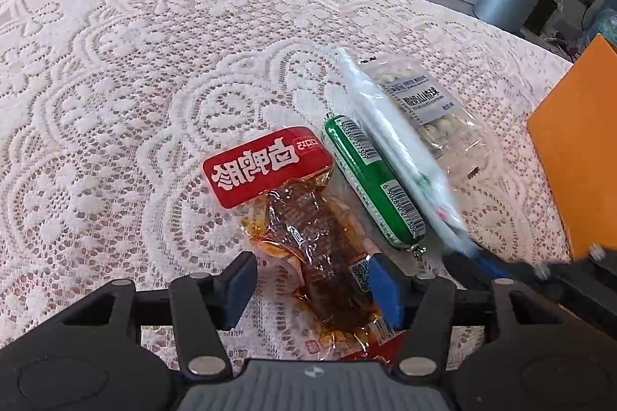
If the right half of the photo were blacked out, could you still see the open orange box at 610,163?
no
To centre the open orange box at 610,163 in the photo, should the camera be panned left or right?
right
